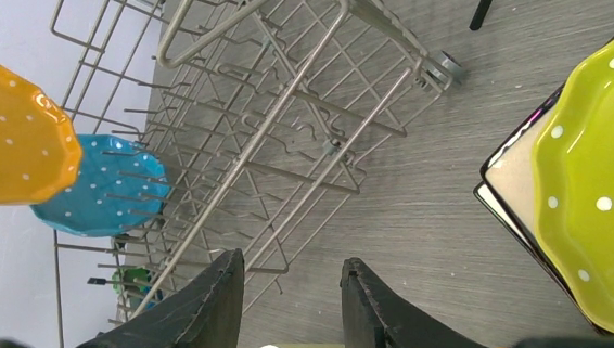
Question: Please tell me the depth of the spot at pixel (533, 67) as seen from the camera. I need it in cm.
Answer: It's about 35.1cm away.

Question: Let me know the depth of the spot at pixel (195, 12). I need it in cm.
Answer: About 79.2cm.

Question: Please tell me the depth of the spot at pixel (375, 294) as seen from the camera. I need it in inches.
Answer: Around 4.1in.

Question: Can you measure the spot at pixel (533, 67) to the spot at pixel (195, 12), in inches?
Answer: About 23.4in.

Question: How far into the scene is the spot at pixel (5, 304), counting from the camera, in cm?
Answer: The spot at pixel (5, 304) sits about 77.5cm away.

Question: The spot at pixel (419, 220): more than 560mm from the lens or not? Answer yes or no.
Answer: no

